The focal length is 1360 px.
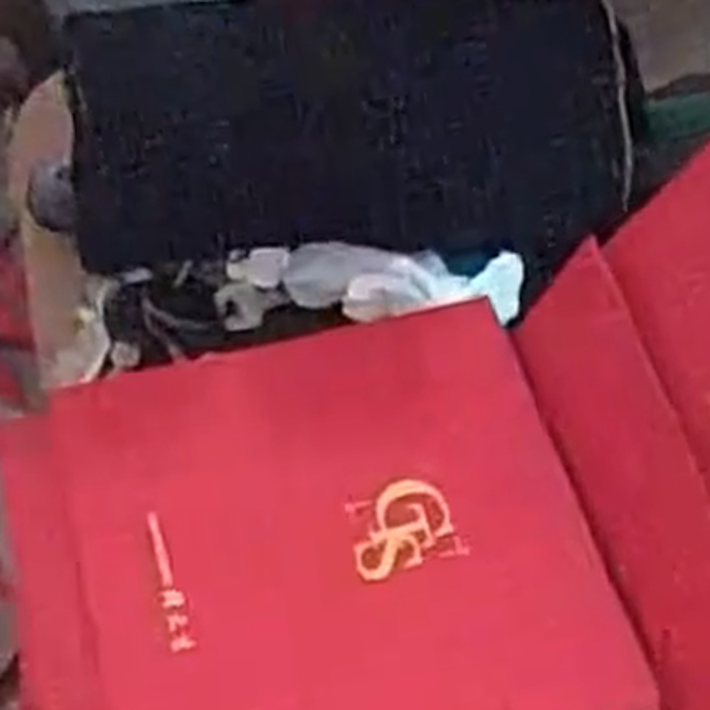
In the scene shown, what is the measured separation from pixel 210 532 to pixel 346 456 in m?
0.045

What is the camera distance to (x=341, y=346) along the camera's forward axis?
41.6 cm

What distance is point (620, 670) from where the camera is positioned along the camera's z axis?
0.367 m

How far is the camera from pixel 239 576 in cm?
38.0

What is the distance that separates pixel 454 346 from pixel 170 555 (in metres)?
0.107

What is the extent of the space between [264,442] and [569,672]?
0.357ft

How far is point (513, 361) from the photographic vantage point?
417 mm

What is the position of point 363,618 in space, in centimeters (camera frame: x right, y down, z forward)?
(0.3, 7.2, 37.6)

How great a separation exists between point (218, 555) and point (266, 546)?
0.043 feet

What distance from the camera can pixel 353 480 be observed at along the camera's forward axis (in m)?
0.394

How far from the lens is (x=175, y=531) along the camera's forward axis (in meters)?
0.387

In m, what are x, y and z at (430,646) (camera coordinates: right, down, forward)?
(0.021, 0.079, 0.371)

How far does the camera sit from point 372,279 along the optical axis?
44.4 cm

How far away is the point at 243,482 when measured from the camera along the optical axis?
0.392 m

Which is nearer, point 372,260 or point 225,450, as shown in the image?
point 225,450

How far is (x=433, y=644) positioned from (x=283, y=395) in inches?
3.42

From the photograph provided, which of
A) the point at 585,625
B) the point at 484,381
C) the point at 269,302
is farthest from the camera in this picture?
the point at 269,302

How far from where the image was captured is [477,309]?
431 mm

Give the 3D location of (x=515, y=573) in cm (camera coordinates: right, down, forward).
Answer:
(4.5, 6.2, 38.3)

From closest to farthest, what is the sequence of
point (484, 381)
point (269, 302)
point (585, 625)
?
point (585, 625) < point (484, 381) < point (269, 302)

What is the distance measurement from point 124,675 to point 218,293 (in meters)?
0.147

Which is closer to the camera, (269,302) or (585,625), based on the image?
(585,625)

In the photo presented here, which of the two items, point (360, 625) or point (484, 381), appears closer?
point (360, 625)
